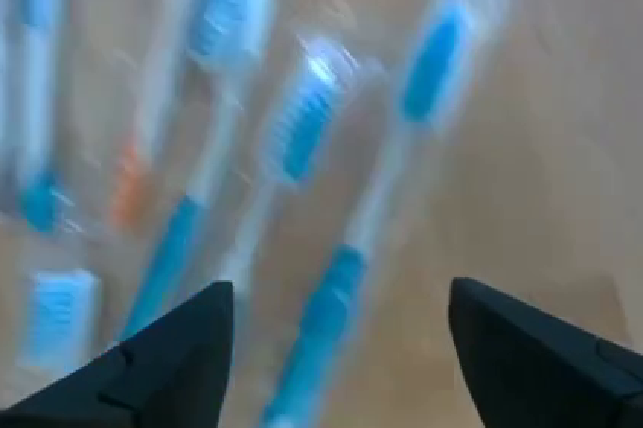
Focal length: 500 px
The alignment correction needed for the blue-handled toothbrush @ <331, 317> in the end effector's frame is 0.3 cm to the left and 1.8 cm down.
